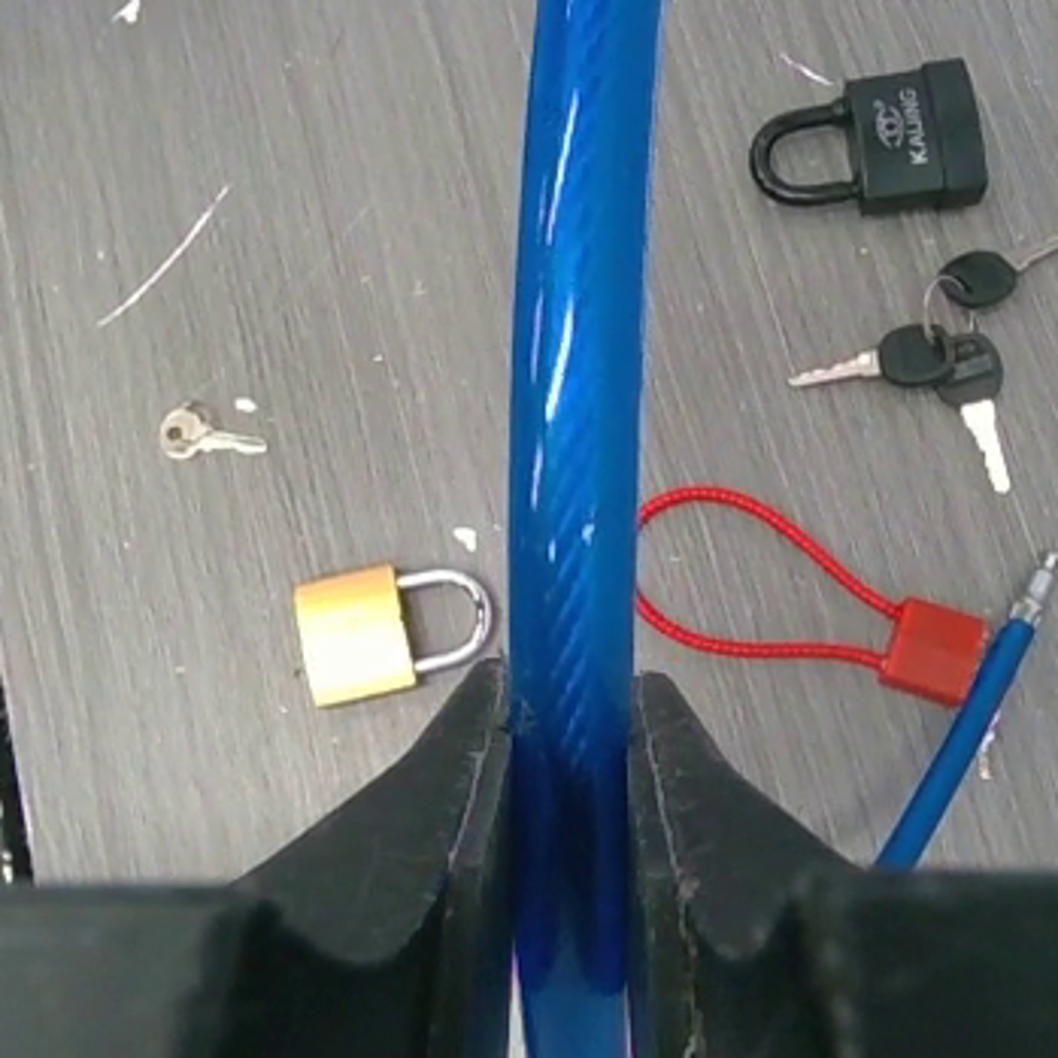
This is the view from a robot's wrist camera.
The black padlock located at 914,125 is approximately two inches in width.
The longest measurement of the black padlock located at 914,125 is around three inches.
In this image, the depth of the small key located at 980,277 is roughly eighteen inches.
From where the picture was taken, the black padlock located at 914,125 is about eighteen inches away.
